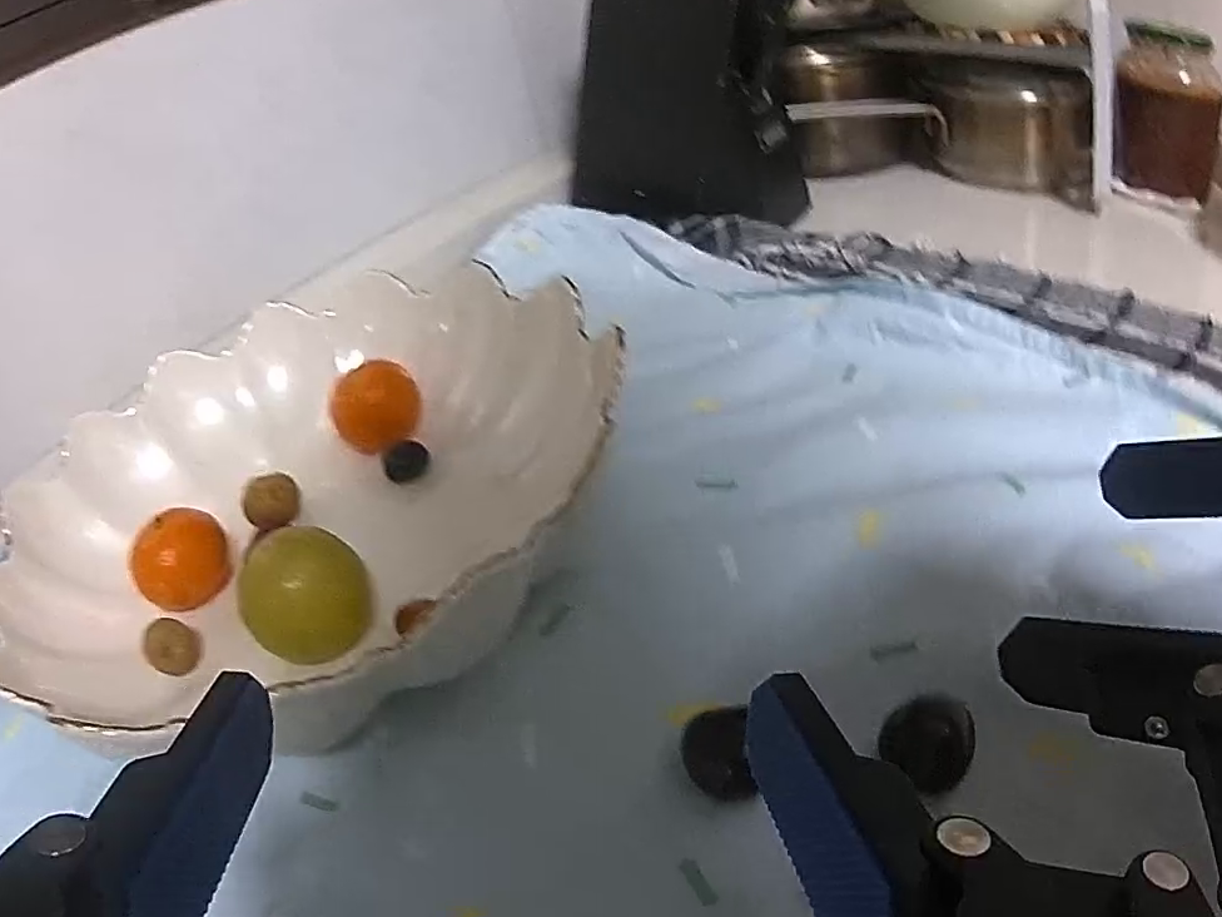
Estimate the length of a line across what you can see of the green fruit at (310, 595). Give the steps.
Real size ≈ 4.9 cm
Opposite edges: (236, 595), (374, 595)
Size in the image = 374 − 236 = 138 px
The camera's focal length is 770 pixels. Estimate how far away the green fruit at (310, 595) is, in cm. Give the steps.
Depth = focal length × real size / size in the image = 770 × 4.9 / 138 = 27.3 cm
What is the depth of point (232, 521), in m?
0.351
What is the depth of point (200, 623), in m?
0.301
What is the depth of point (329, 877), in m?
0.203
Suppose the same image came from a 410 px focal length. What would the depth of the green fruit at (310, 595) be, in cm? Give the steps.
Depth = focal length × real size / size in the image = 410 × 4.9 / 138 = 14.6 cm
